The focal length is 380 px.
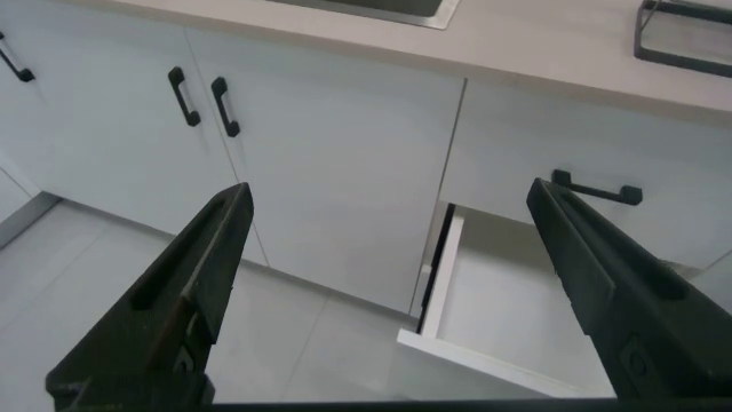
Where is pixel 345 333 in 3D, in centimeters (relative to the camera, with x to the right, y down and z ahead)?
(-4.1, 32.1, 94.9)

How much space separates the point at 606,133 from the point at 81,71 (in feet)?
2.620

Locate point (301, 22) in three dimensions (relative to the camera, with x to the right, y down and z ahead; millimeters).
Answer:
(-71, -219, 432)

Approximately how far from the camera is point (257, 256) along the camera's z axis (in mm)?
910

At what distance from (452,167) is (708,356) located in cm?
46.0

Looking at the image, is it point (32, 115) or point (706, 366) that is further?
point (32, 115)

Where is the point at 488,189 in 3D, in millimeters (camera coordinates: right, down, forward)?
(179, -28, 518)

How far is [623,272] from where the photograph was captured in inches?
3.31

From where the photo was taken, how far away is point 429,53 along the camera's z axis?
39.7cm

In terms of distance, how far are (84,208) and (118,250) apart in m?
0.223

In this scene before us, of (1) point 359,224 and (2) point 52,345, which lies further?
(2) point 52,345

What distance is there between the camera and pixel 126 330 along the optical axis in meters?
0.071

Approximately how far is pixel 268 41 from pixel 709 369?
1.606 ft

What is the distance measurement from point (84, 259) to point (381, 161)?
99.5cm

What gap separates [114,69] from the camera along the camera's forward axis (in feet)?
1.937

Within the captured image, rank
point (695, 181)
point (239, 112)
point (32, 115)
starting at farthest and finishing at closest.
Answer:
1. point (32, 115)
2. point (239, 112)
3. point (695, 181)

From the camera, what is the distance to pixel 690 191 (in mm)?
422

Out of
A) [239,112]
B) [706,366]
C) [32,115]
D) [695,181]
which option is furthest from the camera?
[32,115]

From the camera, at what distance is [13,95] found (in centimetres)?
75.7

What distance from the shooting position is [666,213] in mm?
454

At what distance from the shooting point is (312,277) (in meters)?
0.897

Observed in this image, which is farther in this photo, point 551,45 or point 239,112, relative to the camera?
point 239,112

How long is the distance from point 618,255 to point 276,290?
3.251ft
